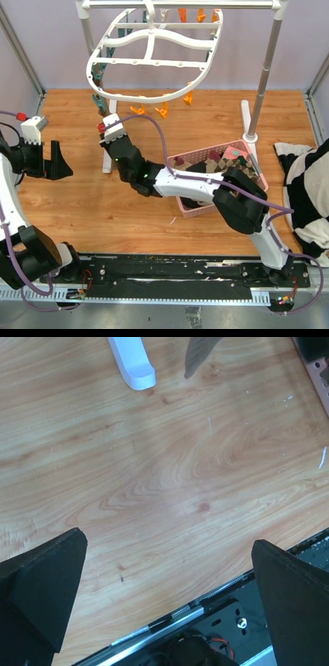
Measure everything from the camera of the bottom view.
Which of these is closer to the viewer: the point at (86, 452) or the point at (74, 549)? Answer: It looks like the point at (74, 549) is nearer.
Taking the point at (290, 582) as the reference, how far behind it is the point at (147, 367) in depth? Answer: 21.8 centimeters, approximately.
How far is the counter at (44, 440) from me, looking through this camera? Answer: Maybe 31.7 centimeters.
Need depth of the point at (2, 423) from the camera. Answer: I'd estimate 30.2 centimeters.
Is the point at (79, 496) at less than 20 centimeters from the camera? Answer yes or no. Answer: No
